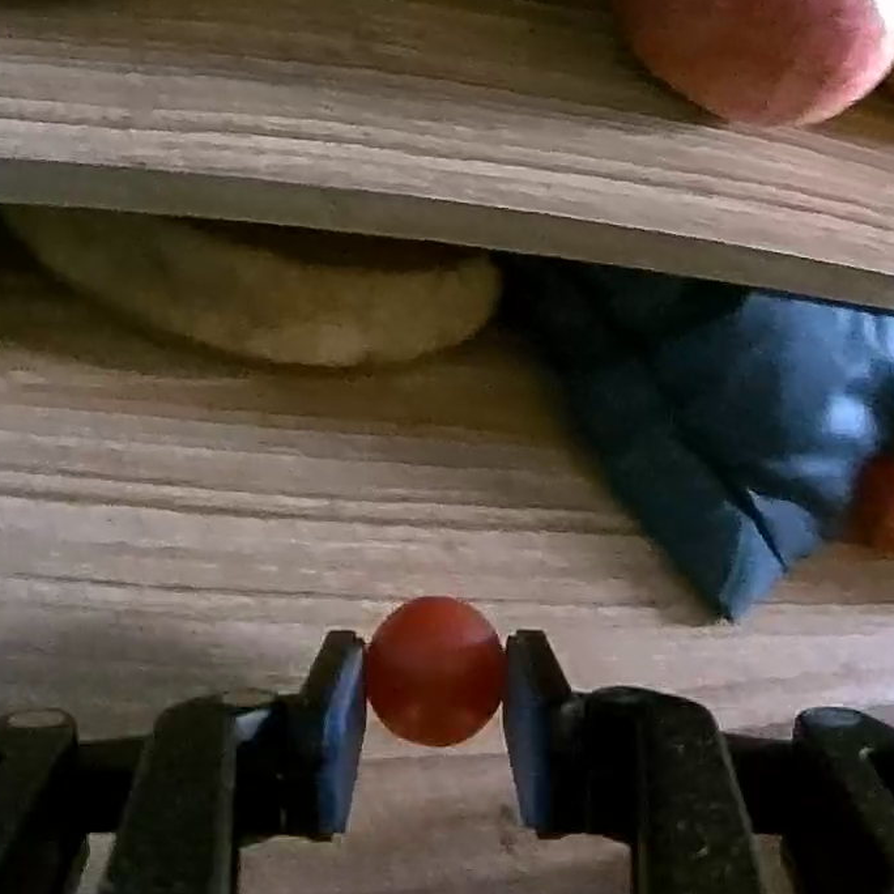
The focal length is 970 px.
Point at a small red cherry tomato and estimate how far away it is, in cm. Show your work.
Position in the image: (433, 667)
Endpoints: (428, 747), (442, 597)
Apparent size = √((442 - 428)² + (747 - 597)²) = 151 px
Physical size ≈ 2.5 cm
Depth = focal length × physical size / apparent size = 970 × 2.5 / 151 = 16.1 cm
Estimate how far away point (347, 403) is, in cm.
20.5
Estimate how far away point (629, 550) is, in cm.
20.6
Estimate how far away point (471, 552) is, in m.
0.20
